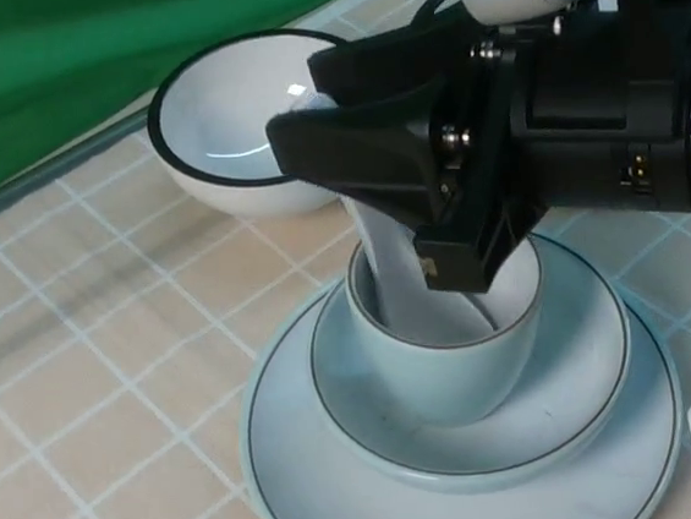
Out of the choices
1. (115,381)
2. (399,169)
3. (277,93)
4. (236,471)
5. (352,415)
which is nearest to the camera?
(399,169)

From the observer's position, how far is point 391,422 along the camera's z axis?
43.3cm

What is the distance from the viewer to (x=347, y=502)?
0.436 metres

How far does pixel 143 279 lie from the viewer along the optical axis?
1.795 ft

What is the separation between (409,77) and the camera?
1.148ft

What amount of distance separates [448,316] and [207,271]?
0.171 meters

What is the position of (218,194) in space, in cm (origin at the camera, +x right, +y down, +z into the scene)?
(-5.6, -2.9, 51.3)

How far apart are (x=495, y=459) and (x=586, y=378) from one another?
5.1 centimetres

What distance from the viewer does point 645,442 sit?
425 mm

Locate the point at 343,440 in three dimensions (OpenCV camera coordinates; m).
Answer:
(-0.001, 0.067, 0.409)

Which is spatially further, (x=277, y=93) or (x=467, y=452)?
(x=277, y=93)

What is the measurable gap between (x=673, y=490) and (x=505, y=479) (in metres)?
0.070

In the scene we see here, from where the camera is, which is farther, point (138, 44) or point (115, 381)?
point (138, 44)

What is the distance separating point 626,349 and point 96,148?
32.7 cm

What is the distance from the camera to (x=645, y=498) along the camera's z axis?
407 mm

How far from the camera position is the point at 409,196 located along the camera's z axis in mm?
334

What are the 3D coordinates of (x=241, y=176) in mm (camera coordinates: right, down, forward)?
(-50, -40, 553)

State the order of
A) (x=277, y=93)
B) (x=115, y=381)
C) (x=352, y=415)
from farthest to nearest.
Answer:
(x=277, y=93)
(x=115, y=381)
(x=352, y=415)

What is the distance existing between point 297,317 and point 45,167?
19.5 centimetres

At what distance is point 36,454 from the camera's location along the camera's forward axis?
1.602 feet

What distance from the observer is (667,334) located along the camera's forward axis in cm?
47.8

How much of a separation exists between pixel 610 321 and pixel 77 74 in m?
0.324

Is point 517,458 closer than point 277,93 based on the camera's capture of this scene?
Yes
